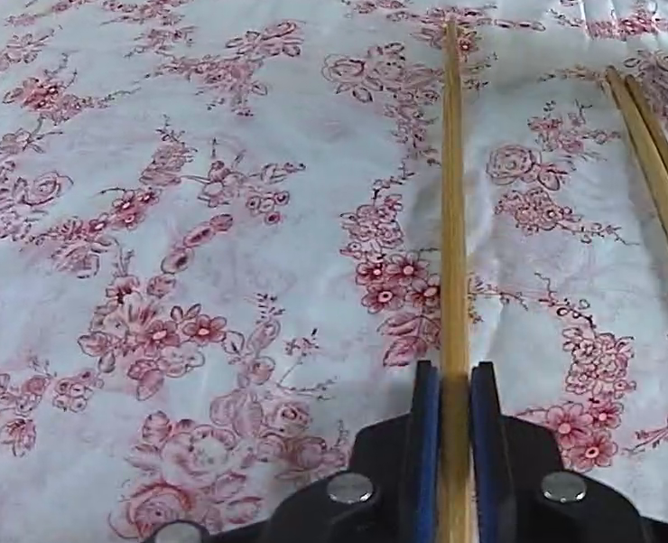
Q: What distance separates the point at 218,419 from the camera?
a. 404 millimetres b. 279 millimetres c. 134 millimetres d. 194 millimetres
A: c. 134 millimetres
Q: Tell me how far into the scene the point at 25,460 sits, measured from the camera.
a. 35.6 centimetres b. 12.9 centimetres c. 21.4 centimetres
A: b. 12.9 centimetres
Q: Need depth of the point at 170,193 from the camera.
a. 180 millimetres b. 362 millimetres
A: a. 180 millimetres
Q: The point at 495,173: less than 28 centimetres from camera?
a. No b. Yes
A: b. Yes
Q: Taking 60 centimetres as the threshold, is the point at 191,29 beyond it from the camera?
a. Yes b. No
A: b. No
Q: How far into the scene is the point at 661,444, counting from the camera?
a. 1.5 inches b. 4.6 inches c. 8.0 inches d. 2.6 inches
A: b. 4.6 inches
